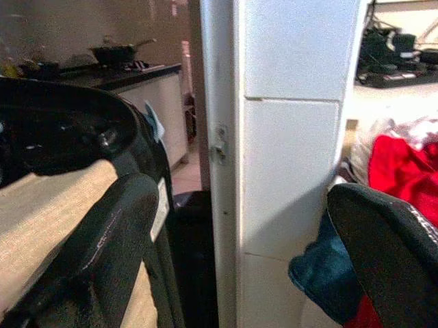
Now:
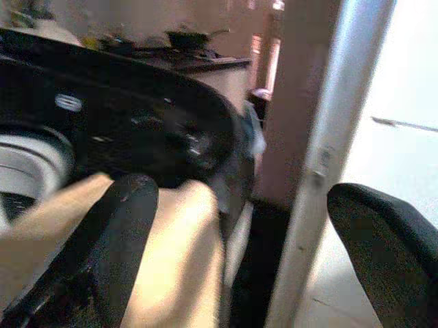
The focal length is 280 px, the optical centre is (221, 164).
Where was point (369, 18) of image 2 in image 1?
[221, 25]
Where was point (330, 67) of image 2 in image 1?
[204, 63]
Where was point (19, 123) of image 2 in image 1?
out of view
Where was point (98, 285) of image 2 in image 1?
on the gripper
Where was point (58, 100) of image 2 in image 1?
out of view
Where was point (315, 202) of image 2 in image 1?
[224, 172]
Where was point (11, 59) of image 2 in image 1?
out of view
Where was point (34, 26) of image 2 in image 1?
out of view
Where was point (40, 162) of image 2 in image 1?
out of view
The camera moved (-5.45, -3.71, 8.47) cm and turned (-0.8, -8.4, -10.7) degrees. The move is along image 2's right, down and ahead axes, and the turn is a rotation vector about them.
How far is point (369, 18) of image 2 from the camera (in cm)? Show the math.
Match in image 1: (221, 25)
Lens distortion: small
Without the rotation = (221, 25) rotated by (0.8, 8.4, 10.7) degrees = (289, 24)
Shift in x = 289 - 369 = -80 px
Pixels from centre = 289 - 221 = 68 px
Depth = (focal length * move right - pixels from centre * move ahead) / shift = (280 * (-5.45) - 68 * 8.47) / (-80) = (-1526 - 575.96) / (-80) = -2101.96 / (-80) = 26.3 cm
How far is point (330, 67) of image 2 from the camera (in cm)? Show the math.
Match in image 1: (204, 63)
Lens distortion: small
Without the rotation = (204, 63) rotated by (0.8, 8.4, 10.7) degrees = (265, 60)
Shift in x = 265 - 330 = -65 px
Pixels from centre = 265 - 221 = 44 px
Depth = (focal length * move right - pixels from centre * move ahead) / shift = (280 * (-5.45) - 44 * 8.47) / (-65) = (-1526 - 372.68) / (-65) = -1898.68 / (-65) = 29.2 cm
